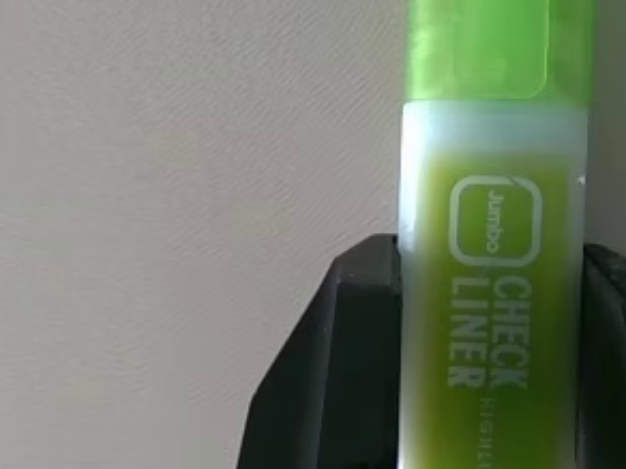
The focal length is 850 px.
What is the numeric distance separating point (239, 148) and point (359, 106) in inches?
0.78

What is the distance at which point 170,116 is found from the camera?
0.448 feet

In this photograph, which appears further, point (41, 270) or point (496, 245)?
point (41, 270)

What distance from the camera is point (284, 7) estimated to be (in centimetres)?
13.1

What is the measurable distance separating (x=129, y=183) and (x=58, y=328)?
26mm

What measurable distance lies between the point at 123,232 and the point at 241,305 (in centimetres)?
2.3

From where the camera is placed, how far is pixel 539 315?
0.345 feet

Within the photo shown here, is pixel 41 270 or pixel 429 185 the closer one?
pixel 429 185

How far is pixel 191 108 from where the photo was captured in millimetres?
136

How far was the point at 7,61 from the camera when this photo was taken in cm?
14.4

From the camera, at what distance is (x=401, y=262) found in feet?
0.360

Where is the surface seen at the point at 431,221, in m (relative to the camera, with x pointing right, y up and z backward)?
(0.015, 0.002, -0.107)

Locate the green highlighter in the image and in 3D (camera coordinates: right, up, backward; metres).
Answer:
(489, 215), at (0.022, 0.002, -0.105)

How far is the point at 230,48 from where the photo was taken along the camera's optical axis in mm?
134

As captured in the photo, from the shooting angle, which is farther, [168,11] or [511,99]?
[168,11]

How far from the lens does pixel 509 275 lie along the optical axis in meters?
0.105

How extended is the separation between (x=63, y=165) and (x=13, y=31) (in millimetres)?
23

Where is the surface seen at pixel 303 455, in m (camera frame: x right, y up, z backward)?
(-0.001, -0.020, -0.080)
